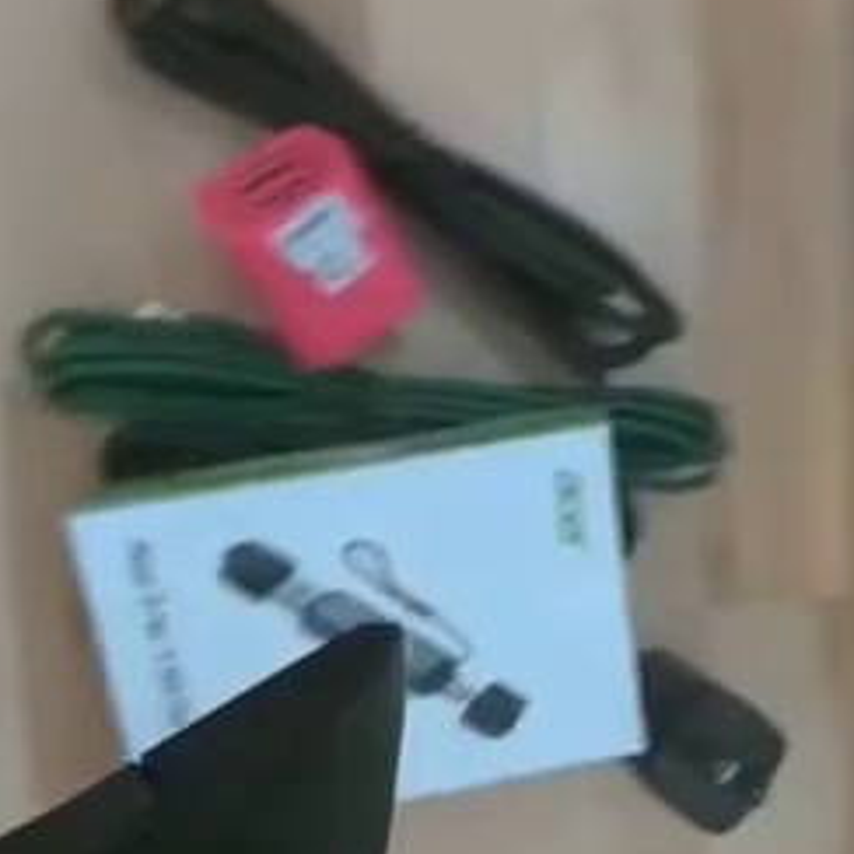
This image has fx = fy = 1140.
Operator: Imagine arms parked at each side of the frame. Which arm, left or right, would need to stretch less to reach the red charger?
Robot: left
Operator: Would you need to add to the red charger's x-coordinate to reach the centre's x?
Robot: yes
